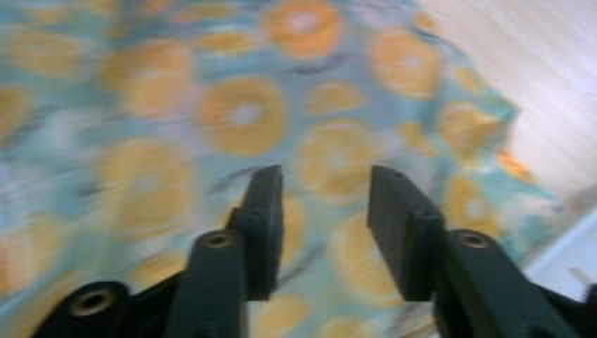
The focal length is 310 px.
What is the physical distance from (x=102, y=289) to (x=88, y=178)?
18.2 centimetres

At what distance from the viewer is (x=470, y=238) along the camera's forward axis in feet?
0.23

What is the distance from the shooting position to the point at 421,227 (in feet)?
0.24

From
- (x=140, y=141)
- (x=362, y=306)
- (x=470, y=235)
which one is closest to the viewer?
(x=470, y=235)

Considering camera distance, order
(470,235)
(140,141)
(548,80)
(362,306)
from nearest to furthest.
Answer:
(470,235) < (362,306) < (140,141) < (548,80)

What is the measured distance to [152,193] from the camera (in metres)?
0.21

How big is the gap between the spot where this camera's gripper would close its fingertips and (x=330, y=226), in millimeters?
92

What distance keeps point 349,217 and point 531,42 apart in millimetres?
253

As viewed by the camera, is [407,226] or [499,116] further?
[499,116]

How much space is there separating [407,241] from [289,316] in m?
0.13

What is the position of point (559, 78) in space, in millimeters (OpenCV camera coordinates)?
(231, -80, 268)

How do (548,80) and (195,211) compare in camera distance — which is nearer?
(195,211)

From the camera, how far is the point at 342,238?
19.7 cm

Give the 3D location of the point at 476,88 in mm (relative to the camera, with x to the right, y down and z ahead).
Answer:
(147, -66, 250)

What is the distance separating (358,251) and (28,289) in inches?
7.74

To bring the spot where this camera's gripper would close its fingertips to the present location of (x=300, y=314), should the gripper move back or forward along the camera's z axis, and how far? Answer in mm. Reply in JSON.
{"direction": "forward", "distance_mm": 67}

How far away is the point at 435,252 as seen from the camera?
7.3 centimetres

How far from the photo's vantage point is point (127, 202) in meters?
0.20

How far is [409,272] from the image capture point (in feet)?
0.24

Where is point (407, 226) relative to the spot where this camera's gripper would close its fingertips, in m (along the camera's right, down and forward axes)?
(0.018, 0.007, -0.038)

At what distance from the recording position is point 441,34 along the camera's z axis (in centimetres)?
28.5

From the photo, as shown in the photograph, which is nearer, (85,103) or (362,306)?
(362,306)

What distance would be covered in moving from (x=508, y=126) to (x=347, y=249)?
0.17 m

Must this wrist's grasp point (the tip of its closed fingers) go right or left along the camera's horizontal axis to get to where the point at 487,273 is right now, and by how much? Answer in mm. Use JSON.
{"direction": "right", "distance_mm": 27}

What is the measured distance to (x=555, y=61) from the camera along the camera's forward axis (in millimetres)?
276

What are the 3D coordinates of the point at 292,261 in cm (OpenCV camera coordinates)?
(-0.4, 5.8, 19.0)

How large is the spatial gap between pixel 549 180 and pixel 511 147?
3.5 centimetres
